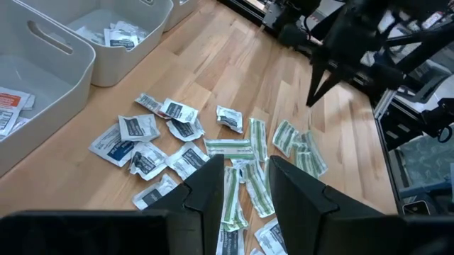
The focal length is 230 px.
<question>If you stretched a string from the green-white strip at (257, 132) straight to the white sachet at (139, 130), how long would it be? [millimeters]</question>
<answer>About 207 mm.</answer>
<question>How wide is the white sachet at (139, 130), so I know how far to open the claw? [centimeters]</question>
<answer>About 5.0 cm.</answer>
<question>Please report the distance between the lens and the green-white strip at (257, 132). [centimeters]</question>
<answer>About 42.4 cm.</answer>
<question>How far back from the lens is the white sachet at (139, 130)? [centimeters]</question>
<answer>About 31.6 cm.</answer>
